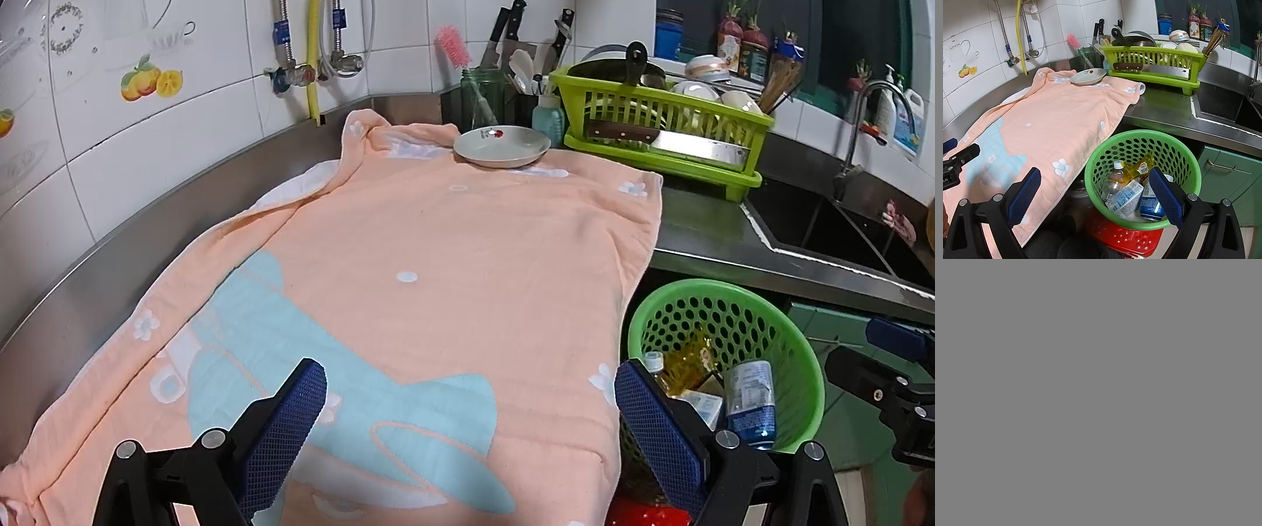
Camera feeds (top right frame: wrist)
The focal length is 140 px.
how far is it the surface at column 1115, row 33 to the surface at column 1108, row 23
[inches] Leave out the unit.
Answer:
18.4
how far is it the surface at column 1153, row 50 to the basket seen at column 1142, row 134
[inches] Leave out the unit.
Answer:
12.0
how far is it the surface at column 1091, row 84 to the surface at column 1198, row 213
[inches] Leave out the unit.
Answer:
24.8
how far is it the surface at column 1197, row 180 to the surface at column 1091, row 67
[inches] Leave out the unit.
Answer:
29.2
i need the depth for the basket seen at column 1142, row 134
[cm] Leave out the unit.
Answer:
38.7
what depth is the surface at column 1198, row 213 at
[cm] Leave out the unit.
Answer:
5.1
